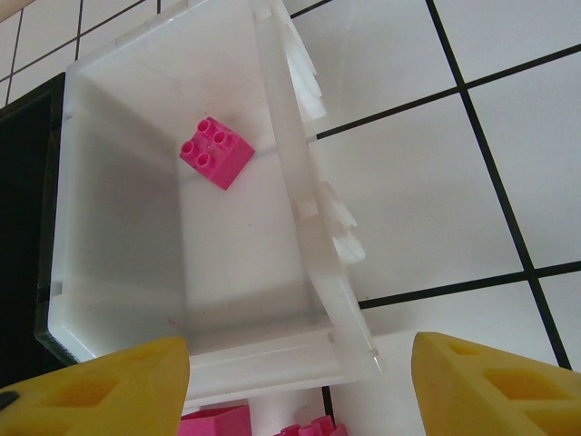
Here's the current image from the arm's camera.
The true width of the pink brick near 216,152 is thirty-six millimetres.
